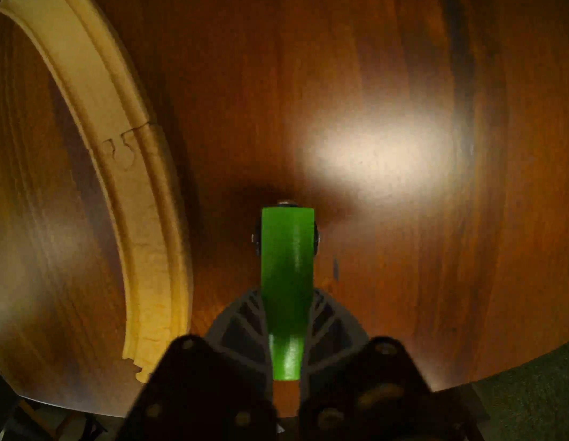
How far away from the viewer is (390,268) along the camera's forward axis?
0.499 feet

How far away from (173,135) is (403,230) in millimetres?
135

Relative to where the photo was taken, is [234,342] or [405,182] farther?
[405,182]

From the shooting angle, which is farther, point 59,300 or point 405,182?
point 59,300

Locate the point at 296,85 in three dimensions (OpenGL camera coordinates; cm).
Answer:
(0.6, 6.5, -12.2)

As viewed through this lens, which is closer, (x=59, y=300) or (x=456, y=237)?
(x=456, y=237)

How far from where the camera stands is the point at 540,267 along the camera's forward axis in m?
0.150

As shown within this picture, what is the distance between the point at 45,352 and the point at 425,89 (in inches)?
13.62

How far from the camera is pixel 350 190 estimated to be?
0.138 metres

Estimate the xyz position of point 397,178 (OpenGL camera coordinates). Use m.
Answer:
(0.060, 0.023, -0.135)

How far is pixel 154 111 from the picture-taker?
0.415 ft

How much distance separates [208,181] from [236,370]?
0.096m

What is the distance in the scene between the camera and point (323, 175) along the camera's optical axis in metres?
0.135

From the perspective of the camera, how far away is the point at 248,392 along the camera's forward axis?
0.060 metres

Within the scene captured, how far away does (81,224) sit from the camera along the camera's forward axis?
0.483 feet

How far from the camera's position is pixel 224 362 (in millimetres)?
70

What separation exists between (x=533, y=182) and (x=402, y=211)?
0.285 ft

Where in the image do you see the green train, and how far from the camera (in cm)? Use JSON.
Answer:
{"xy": [287, 279], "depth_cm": 11.3}
